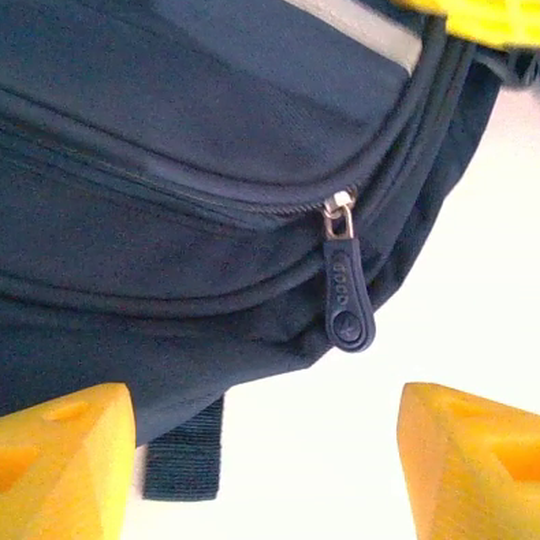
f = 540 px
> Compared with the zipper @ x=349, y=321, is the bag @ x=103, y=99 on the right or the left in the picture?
Left.
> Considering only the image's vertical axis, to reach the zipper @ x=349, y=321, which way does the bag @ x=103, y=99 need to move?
Down.
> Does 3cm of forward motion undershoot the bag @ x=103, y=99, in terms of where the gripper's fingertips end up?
Yes.
